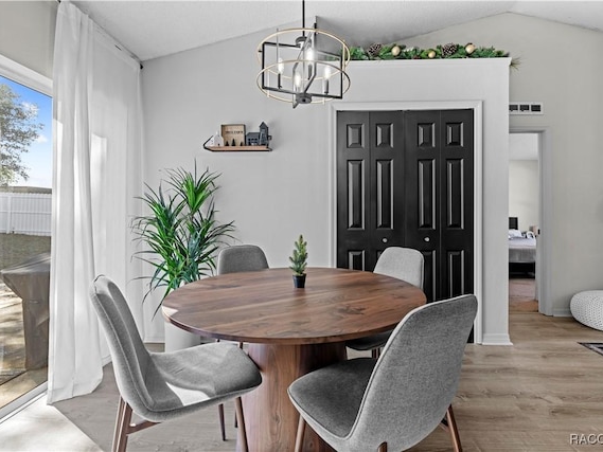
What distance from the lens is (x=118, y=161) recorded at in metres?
3.40

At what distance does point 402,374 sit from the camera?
1145 millimetres

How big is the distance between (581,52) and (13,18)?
5.11 meters

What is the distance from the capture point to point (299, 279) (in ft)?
6.76

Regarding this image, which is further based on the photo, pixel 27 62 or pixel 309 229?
pixel 309 229

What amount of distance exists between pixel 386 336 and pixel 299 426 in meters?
0.79

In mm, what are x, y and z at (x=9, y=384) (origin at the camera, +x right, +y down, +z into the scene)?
(-1694, 921, 2428)

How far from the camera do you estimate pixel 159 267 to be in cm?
342

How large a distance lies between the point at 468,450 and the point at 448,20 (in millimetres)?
3902

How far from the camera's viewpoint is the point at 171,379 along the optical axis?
1618 mm

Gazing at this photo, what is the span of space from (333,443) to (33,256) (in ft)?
7.41

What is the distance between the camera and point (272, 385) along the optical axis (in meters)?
1.75

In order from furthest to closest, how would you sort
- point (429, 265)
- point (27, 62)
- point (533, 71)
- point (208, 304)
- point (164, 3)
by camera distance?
point (533, 71) → point (429, 265) → point (164, 3) → point (27, 62) → point (208, 304)

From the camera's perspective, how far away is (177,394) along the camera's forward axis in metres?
1.51

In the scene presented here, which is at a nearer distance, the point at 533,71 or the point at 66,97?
the point at 66,97

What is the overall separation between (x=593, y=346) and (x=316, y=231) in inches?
101

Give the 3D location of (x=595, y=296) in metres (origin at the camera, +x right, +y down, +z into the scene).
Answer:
(2.91, 0.70, 4.04)

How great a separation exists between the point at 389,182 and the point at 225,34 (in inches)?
77.8

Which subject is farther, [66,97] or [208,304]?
[66,97]

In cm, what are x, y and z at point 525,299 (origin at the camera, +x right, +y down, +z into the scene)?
(293, 96, 535)

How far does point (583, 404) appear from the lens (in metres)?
2.45

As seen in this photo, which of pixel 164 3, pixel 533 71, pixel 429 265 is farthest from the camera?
pixel 533 71

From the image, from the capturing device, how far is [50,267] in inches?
106
